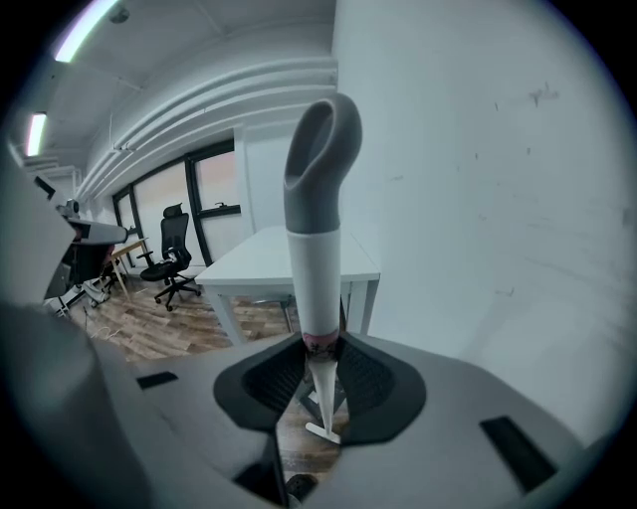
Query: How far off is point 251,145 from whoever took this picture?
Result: 50.7 inches
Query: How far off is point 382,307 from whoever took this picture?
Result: 15.8 inches
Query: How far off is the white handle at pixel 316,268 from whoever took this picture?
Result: 2.7 inches
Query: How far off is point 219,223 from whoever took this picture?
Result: 73.6 inches
